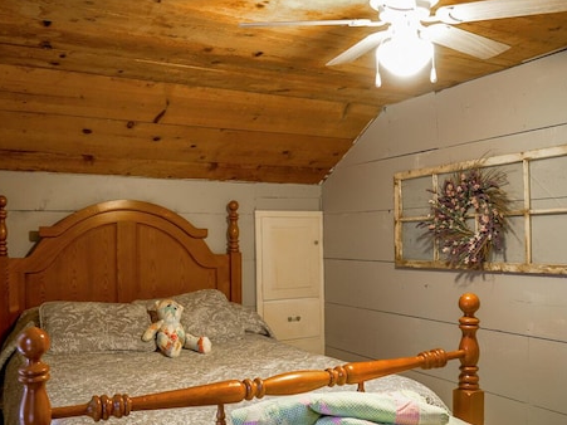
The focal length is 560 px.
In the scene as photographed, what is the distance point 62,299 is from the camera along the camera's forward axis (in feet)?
11.1

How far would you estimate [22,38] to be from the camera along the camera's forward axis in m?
2.35

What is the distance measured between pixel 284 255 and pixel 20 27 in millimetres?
2490

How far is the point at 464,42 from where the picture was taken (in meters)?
2.10

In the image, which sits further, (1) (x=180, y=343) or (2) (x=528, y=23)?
(1) (x=180, y=343)

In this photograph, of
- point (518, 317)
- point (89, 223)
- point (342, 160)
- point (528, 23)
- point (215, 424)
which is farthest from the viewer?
point (342, 160)

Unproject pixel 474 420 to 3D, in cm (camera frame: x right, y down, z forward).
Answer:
(71, 78, 216)

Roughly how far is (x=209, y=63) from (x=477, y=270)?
179cm

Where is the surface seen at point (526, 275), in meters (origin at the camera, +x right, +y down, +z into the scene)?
(1.20, 0.31, 2.87)

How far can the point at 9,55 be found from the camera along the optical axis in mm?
2567

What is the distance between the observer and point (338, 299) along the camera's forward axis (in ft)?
13.7

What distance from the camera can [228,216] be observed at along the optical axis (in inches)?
158

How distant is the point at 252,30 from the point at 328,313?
2.49 m

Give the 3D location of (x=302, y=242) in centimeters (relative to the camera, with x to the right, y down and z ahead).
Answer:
(14, 22, 427)

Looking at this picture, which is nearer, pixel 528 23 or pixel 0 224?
pixel 528 23

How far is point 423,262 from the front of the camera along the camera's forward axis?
11.2 ft

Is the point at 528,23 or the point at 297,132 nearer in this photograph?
the point at 528,23

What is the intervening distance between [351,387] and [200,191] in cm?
212

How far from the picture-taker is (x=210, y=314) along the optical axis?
11.1 feet

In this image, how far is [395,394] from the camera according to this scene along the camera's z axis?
1715mm

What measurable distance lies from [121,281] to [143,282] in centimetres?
15

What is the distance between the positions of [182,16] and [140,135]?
4.40 feet

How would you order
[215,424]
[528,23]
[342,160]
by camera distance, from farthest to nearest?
1. [342,160]
2. [528,23]
3. [215,424]
